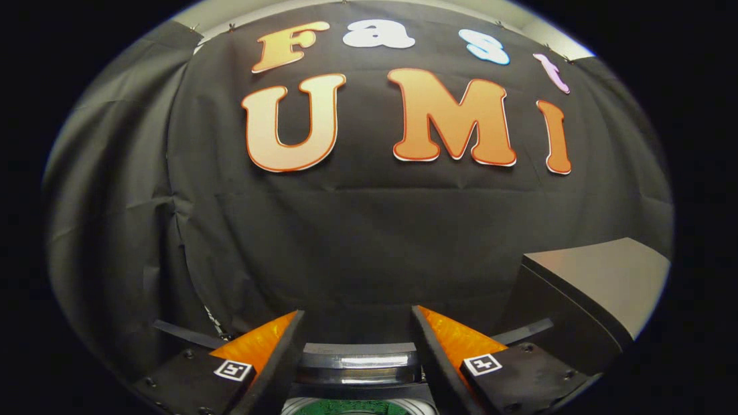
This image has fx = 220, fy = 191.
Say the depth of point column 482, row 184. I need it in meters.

0.559 meters

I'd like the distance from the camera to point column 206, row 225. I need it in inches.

22.5 inches

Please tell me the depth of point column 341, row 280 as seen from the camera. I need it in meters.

0.605 meters

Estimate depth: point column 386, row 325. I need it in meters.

0.622 meters

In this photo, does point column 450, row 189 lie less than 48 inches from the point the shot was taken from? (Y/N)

Y

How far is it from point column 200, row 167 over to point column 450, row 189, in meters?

0.813 meters

